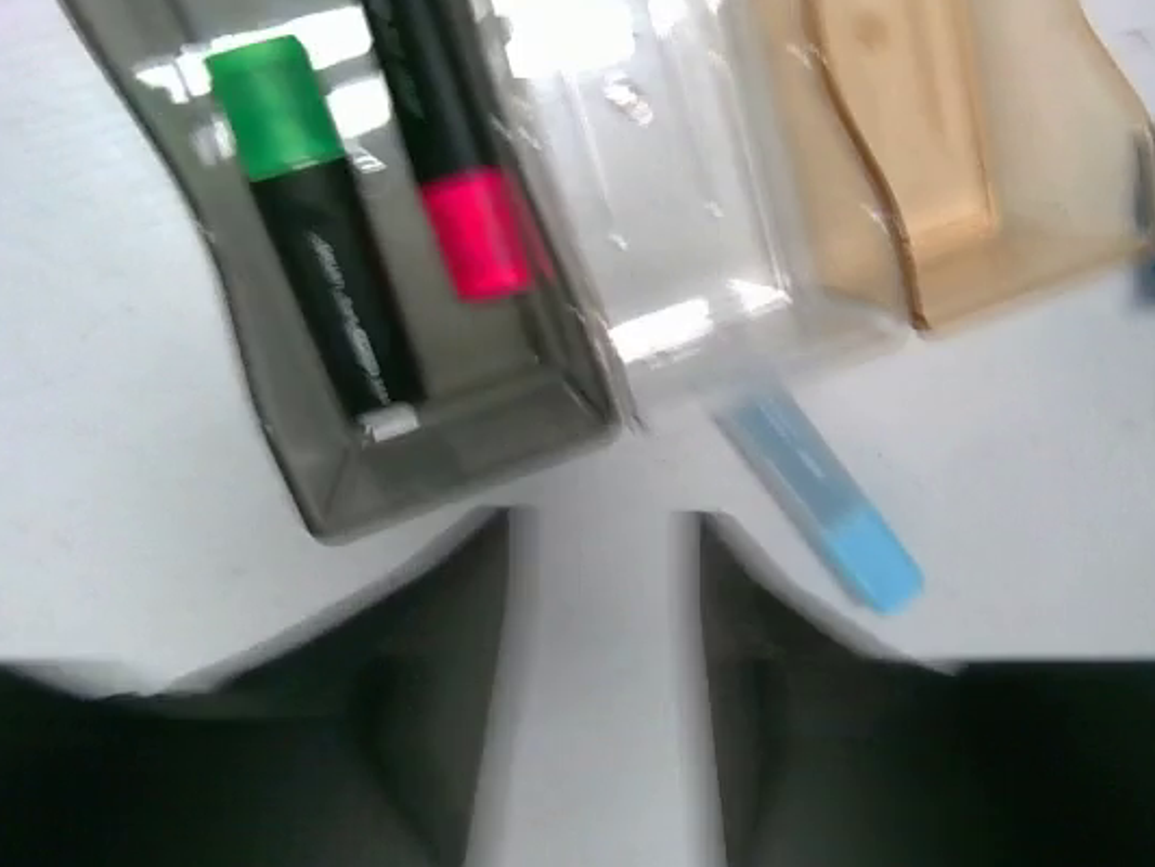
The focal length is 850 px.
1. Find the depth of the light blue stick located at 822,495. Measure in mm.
Approx. 291 mm
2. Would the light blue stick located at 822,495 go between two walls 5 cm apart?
Yes
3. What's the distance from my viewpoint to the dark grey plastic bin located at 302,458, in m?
Approx. 0.214 m
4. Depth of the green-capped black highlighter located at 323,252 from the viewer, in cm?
Approx. 22.9 cm
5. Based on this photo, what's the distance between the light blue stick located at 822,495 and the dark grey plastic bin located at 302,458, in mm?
Approx. 167 mm
